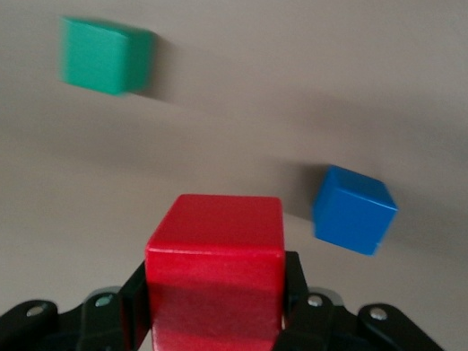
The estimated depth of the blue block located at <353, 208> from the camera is 267 millimeters.
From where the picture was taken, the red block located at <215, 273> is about 127 millimeters away.
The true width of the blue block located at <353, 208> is 66 millimeters.
